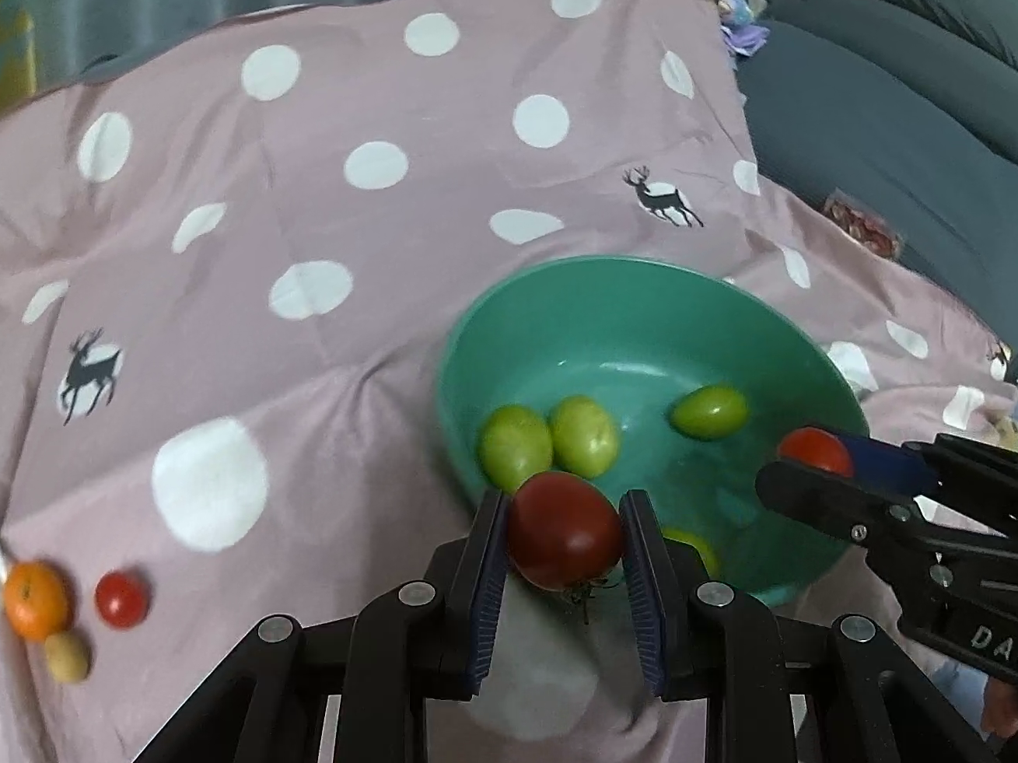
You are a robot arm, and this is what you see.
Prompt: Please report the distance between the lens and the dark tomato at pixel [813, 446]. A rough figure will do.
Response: Around 0.15 metres.

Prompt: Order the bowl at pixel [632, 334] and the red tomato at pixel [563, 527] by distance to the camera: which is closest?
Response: The red tomato.

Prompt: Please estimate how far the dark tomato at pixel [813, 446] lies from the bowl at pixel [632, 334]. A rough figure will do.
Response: Around 0.17 metres.

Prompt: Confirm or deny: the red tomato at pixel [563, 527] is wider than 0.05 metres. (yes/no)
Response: No.

